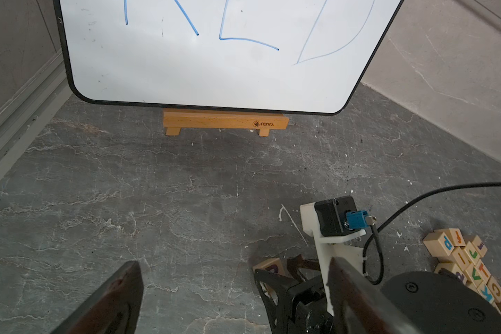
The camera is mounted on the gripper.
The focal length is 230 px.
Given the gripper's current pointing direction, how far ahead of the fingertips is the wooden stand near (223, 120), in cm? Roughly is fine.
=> 24
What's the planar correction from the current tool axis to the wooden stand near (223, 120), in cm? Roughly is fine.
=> left by 2, down by 3
